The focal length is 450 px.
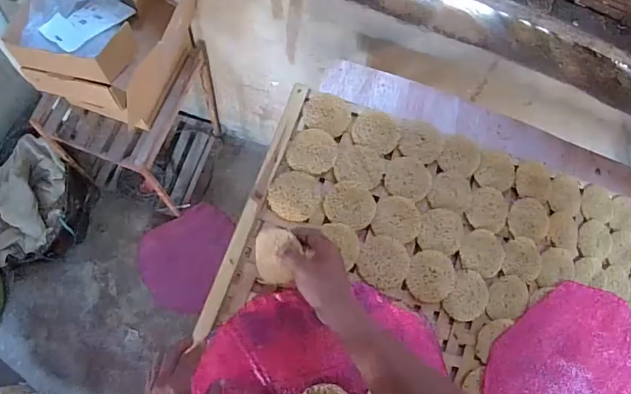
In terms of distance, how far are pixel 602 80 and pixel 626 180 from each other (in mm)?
209

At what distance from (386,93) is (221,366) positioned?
0.531 m

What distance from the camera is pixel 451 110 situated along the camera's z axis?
0.796m

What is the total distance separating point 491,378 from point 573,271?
23.2 centimetres

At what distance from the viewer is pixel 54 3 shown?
31.37 inches

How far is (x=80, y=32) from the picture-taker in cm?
79.4

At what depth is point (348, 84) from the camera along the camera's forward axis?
794mm

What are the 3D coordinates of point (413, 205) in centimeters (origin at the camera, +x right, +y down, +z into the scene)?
(15.6, 1.5, 71.0)

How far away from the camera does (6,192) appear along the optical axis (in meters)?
1.161

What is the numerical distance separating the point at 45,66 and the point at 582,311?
113.1cm

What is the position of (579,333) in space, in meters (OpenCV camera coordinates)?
(0.441, 0.238, 0.635)

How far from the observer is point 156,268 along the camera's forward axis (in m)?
1.279

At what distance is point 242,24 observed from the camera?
3.141ft

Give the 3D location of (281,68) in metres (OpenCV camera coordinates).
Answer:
(-0.079, -0.311, 1.065)

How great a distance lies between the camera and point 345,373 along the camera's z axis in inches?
23.61

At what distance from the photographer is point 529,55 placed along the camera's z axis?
80.2 cm

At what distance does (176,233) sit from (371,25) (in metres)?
0.838
